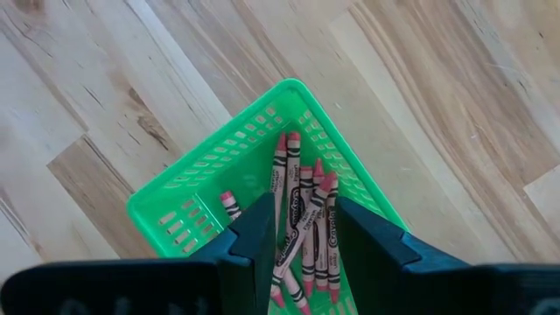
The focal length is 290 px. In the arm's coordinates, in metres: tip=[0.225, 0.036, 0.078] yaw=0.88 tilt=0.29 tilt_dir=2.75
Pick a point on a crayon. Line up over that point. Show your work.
Crayon: pixel (306, 171)
Spot straight below the gripper: (312, 176)
Error right in the picture ~ -0.004 m
Error up in the picture ~ 0.003 m
Picture right, in the arm's axes = (cos(yaw), sin(yaw)) = (cos(0.88), sin(0.88)) = (0.637, 0.771)
Picture up, in the arm's axes = (-sin(yaw), cos(yaw)) = (-0.771, 0.637)
Move = error right * picture right + error up * picture up = -0.004 * (0.637, 0.771) + 0.003 * (-0.771, 0.637) = (-0.005, -0.001) m
Goal = tip + move = (0.225, 0.036) + (-0.005, -0.001) = (0.220, 0.035) m
Distance to move = sqrt((-0.005)**2 + (-0.001)**2) = 0.005 m
Lined up already (within 0.02 m)? 0.005 < 0.02, so yes
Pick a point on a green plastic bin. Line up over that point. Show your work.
Green plastic bin: pixel (178, 213)
Spot straight below the gripper: (312, 176)
Error right in the picture ~ -0.082 m
Error up in the picture ~ -0.021 m
Picture right, in the arm's axes = (cos(yaw), sin(yaw)) = (cos(0.88), sin(0.88)) = (0.637, 0.771)
Picture up, in the arm's axes = (-sin(yaw), cos(yaw)) = (-0.771, 0.637)
Move = error right * picture right + error up * picture up = -0.082 * (0.637, 0.771) + (-0.021) * (-0.771, 0.637) = (-0.036, -0.077) m
Goal = tip + move = (0.225, 0.036) + (-0.036, -0.077) = (0.189, -0.041) m
Distance to move = sqrt((-0.036)**2 + (-0.077)**2) = 0.085 m
Lined up already (within 0.02 m)? 0.085 >= 0.02, so no
